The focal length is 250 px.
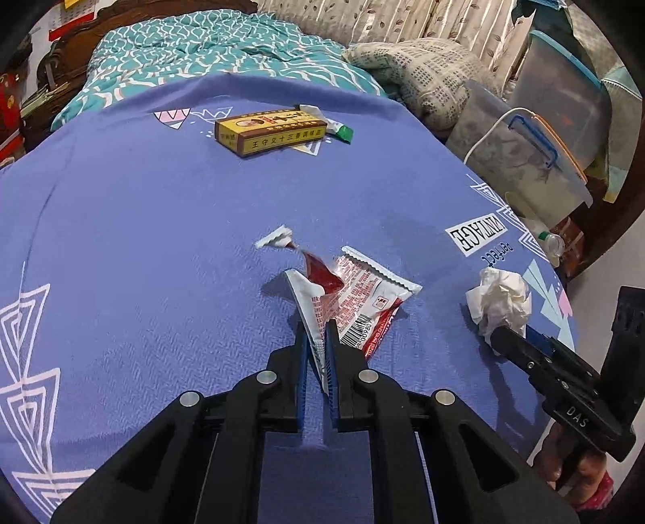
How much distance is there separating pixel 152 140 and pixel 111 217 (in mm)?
134

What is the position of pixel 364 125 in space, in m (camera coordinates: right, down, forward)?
(0.082, -0.250, 0.364)

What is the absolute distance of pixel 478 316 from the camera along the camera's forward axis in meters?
0.152

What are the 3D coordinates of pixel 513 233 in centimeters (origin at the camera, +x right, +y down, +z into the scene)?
(31.0, -5.9, 29.4)

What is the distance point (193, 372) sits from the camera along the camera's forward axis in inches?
4.11

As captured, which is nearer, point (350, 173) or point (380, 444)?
point (380, 444)

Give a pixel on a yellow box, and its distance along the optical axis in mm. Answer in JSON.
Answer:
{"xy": [270, 133], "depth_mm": 217}

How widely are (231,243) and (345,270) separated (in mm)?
76

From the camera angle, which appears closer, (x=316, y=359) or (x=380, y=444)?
(x=380, y=444)

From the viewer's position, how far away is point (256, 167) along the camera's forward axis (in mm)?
211

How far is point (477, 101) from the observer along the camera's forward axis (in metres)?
0.436

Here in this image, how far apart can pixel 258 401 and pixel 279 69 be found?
785mm

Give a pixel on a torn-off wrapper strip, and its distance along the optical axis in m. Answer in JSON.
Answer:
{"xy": [276, 238], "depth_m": 0.120}

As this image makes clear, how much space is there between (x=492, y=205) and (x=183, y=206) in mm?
431

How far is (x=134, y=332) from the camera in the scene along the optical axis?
0.104 m

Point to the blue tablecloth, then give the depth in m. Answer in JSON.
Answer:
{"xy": [141, 250], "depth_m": 0.133}

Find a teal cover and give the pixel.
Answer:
(210, 44)

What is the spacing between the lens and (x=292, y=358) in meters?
0.090

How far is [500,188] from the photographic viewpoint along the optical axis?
51.3cm

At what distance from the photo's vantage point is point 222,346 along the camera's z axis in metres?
0.116

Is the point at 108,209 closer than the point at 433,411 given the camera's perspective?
No
